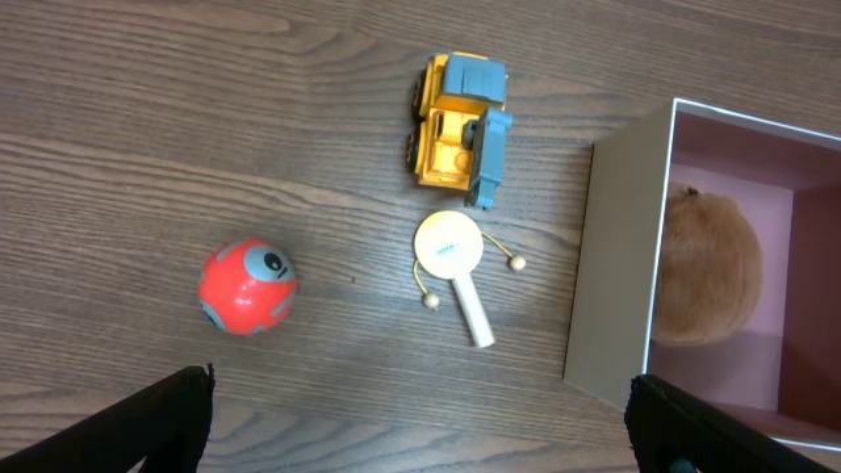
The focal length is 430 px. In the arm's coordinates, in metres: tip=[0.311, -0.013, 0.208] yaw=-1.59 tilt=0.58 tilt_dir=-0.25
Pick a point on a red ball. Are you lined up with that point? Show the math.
Red ball: at (246, 280)
Where the gripper would land: (376, 315)
Gap right in the picture ≈ -0.078 m
Gap up in the picture ≈ 0.024 m
Picture right, in the arm's axes = (cos(yaw), sin(yaw)) = (cos(-1.59), sin(-1.59)) = (-0.019, -1.000)
Picture up, in the arm's axes = (-sin(yaw), cos(yaw)) = (1.000, -0.019)
Move = gap right · picture right + gap up · picture up = -0.078 · (-0.019, -1.000) + 0.024 · (1.000, -0.019) = (0.025, 0.078) m
Target = tip + move = (0.311, -0.013) + (0.025, 0.078) = (0.336, 0.065) m
Length of the move = √(0.025² + 0.078²) = 0.082 m
Lined up (within 0.02 m)? 0.082 ≥ 0.02, so no
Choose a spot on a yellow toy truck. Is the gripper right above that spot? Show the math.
Yellow toy truck: at (456, 142)
Where the gripper would land: (376, 315)
Gap right in the picture ≈ 0.045 m
Gap up in the picture ≈ 0.113 m
Picture right, in the arm's axes = (cos(yaw), sin(yaw)) = (cos(-1.59), sin(-1.59)) = (-0.019, -1.000)
Picture up, in the arm's axes = (-sin(yaw), cos(yaw)) = (1.000, -0.019)
Move = gap right · picture right + gap up · picture up = 0.045 · (-0.019, -1.000) + 0.113 · (1.000, -0.019) = (0.112, -0.047) m
Target = tip + move = (0.311, -0.013) + (0.112, -0.047) = (0.423, -0.060) m
Length of the move = √(0.112² + (-0.047)²) = 0.121 m
Lined up (within 0.02 m)? 0.121 ≥ 0.02, so no
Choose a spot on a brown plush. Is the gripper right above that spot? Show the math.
Brown plush: at (711, 254)
Where the gripper would land: (376, 315)
Gap right in the picture ≈ 0.200 m
Gap up in the picture ≈ 0.043 m
Picture right, in the arm's axes = (cos(yaw), sin(yaw)) = (cos(-1.59), sin(-1.59)) = (-0.019, -1.000)
Picture up, in the arm's axes = (-sin(yaw), cos(yaw)) = (1.000, -0.019)
Move = gap right · picture right + gap up · picture up = 0.200 · (-0.019, -1.000) + 0.043 · (1.000, -0.019) = (0.039, -0.201) m
Target = tip + move = (0.311, -0.013) + (0.039, -0.201) = (0.350, -0.214) m
Length of the move = √(0.039² + (-0.201)²) = 0.205 m
Lined up (within 0.02 m)? 0.205 ≥ 0.02, so no
